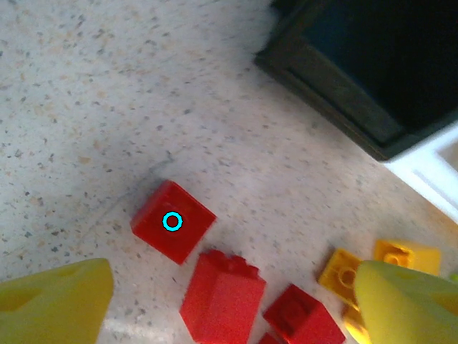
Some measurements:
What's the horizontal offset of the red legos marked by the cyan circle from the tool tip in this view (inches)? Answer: 1.2 inches to the left
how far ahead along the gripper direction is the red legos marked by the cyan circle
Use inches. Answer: 1.9 inches
